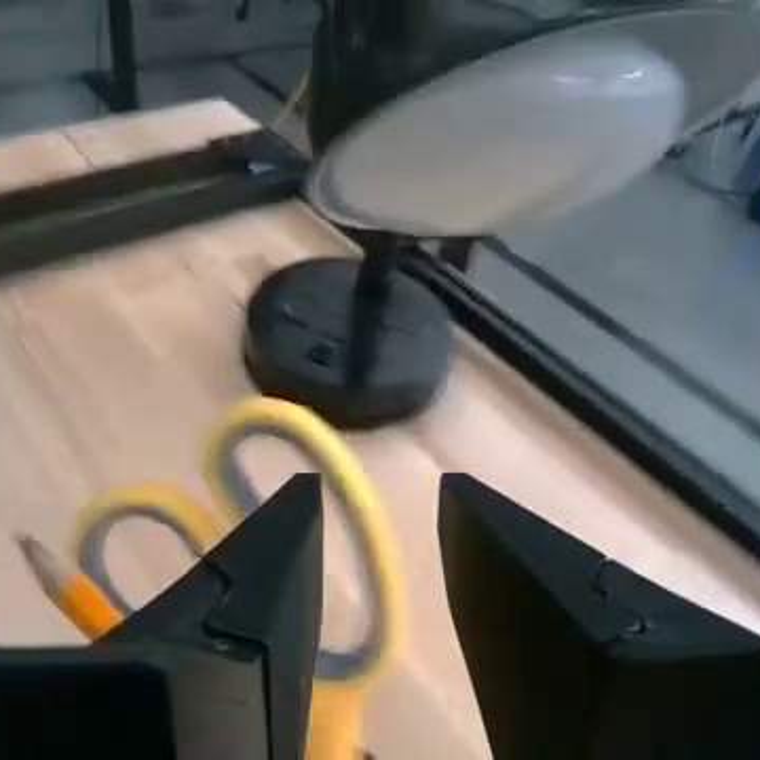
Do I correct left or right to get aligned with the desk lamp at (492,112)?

Right.

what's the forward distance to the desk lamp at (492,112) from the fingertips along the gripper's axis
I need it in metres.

Roughly 0.145 metres.

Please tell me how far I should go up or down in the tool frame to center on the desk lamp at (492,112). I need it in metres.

0.060 metres up.

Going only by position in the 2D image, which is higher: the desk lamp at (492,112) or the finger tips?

The desk lamp at (492,112).

